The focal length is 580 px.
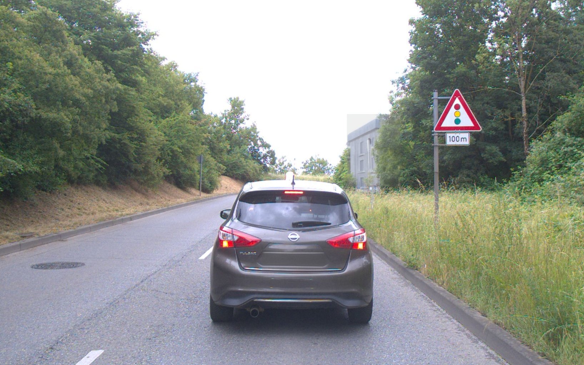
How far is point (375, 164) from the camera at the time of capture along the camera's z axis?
22.1 metres

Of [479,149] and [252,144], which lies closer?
[479,149]

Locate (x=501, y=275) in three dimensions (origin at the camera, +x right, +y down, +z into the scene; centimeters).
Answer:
(232, 98, 632)

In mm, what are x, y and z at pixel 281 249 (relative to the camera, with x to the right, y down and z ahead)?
(-106, 638, 5799)

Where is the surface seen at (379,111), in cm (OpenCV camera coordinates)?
(731, -562, 4787)

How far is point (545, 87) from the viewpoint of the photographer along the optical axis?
2922 centimetres

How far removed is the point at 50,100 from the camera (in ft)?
49.8

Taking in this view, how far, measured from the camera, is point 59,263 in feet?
34.3

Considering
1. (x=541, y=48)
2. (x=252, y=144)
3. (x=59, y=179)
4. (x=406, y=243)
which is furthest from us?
(x=252, y=144)

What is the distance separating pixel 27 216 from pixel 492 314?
14.1 m

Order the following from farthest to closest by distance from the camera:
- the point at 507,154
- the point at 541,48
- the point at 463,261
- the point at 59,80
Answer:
the point at 507,154 > the point at 541,48 > the point at 59,80 > the point at 463,261

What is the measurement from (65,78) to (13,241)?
5.01 m

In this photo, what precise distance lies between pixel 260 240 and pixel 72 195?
17.5 metres

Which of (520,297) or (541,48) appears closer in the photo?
(520,297)

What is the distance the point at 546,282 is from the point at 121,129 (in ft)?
82.4

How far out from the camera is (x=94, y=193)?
2396 centimetres

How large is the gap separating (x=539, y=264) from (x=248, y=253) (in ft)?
9.37

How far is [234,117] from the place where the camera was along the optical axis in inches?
3153

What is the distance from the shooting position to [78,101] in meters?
16.0

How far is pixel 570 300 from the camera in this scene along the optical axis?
15.3 feet

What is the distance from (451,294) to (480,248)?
72 cm

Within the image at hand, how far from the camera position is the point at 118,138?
81.0 feet

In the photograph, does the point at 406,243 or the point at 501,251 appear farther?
the point at 406,243
